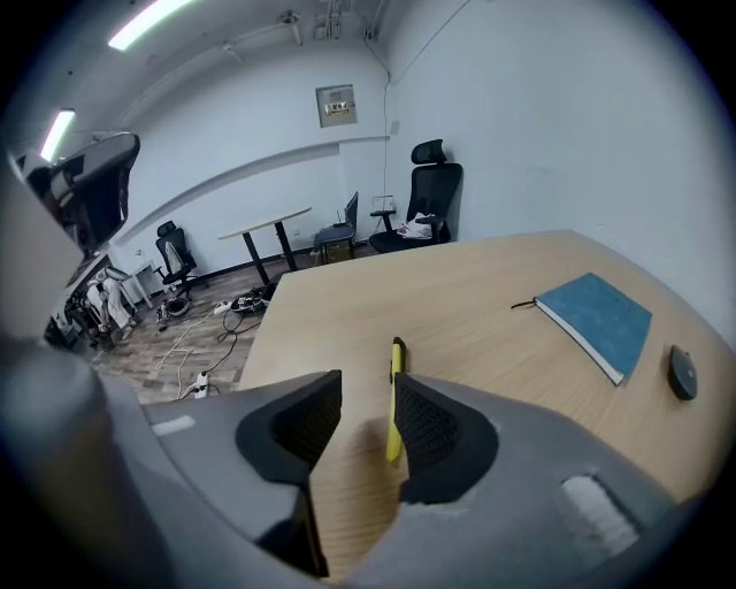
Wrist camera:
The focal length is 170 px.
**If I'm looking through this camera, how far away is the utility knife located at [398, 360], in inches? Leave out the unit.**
5.4

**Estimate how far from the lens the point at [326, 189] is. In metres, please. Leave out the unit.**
2.104

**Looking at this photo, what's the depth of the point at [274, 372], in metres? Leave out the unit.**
0.152

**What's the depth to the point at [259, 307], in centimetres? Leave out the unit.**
142.8

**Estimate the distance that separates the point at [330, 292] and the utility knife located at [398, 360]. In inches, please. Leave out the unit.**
6.1

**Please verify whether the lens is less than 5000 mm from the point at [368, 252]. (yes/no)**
Yes.

